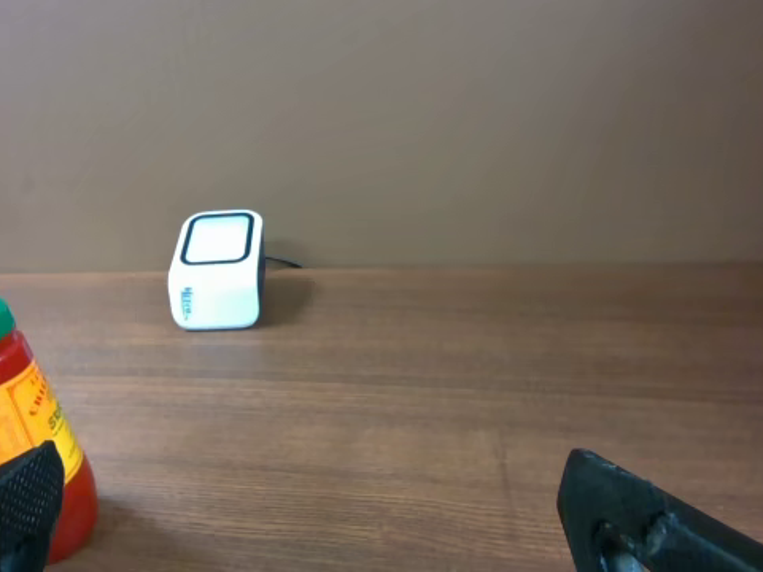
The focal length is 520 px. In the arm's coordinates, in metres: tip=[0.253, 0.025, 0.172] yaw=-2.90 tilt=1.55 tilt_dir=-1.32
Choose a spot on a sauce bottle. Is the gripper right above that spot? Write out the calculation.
Sauce bottle: pixel (3, 415)
Where the gripper would land: below the picture
Offset right in the picture ≈ -0.164 m
Offset up in the picture ≈ 0.135 m
Picture right, in the arm's axes = (cos(yaw), sin(yaw)) = (cos(-2.90), sin(-2.90)) = (-0.971, -0.239)
Picture up, in the arm's axes = (-sin(yaw), cos(yaw)) = (0.239, -0.971)
Move = offset right · picture right + offset up · picture up = -0.164 · (-0.971, -0.239) + 0.135 · (0.239, -0.971) = (0.192, -0.092) m
New position = tip + move = (0.253, 0.025) + (0.192, -0.092) = (0.445, -0.067) m
Length of the move = √(0.192² + (-0.092)²) = 0.213 m
Lined up (within 0.02 m)? 0.213 ≥ 0.02, so no
